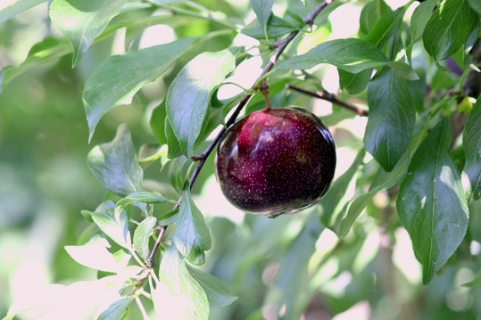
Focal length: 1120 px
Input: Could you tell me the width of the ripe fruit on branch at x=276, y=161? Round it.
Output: 2 inches
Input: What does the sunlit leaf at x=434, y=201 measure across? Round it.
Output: 1 inch
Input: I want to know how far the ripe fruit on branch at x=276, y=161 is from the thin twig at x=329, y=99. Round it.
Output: 4 inches
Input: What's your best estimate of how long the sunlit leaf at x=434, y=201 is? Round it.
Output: 3 inches
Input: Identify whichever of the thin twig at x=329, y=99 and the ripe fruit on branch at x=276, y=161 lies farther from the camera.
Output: the thin twig
